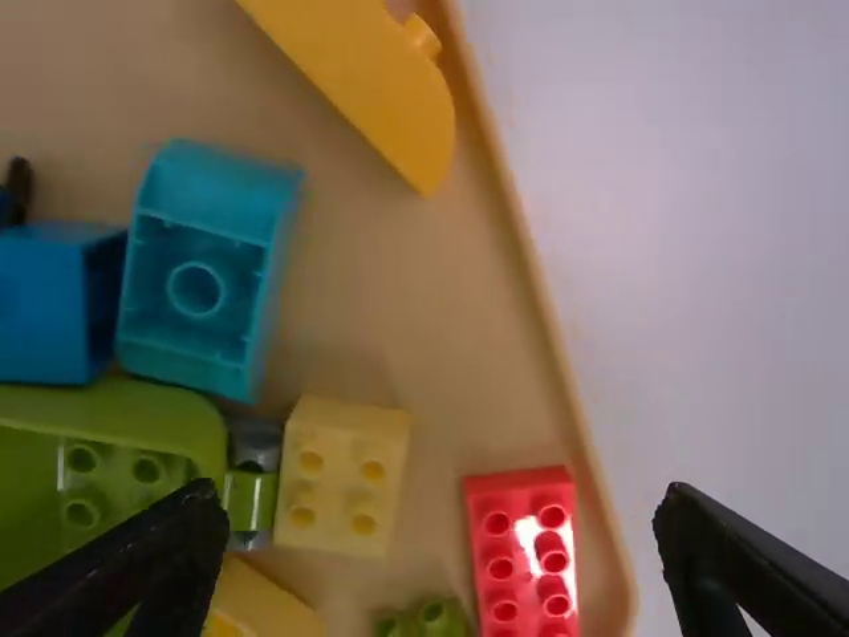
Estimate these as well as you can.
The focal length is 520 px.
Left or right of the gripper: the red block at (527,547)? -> Right for the red block at (527,547).
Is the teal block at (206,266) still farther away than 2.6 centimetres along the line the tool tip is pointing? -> Yes
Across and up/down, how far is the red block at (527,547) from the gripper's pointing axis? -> Aligning the claw with the red block at (527,547) in the tool frame takes 28 millimetres right and 59 millimetres down.
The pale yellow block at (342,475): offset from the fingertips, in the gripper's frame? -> The gripper should go 25 millimetres left, 24 millimetres down and 36 millimetres forward.
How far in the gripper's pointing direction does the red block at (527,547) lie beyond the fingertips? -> Around 42 millimetres to go.
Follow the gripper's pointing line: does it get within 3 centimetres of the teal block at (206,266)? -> No
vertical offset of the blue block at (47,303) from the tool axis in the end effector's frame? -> For the arm to point straight at the blue block at (47,303), its up/down shift in the end effector's frame is 28 millimetres up.
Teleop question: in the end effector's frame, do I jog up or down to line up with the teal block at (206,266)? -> In the tool frame, the vertical direction toward the teal block at (206,266) is up.
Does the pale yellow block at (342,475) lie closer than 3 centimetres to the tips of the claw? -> No
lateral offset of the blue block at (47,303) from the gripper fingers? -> 84 millimetres left, roughly.
